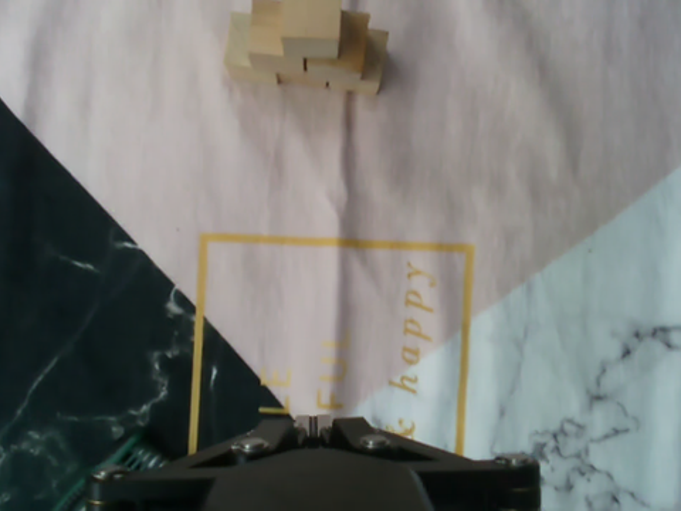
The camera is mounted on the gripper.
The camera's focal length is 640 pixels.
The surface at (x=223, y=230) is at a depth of 0.39 m.
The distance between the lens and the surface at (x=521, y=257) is 0.41 m.
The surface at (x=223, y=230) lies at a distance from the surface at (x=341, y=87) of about 0.11 m.
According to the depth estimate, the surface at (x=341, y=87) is 0.39 m from the camera.
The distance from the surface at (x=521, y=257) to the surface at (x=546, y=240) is 0.02 m.
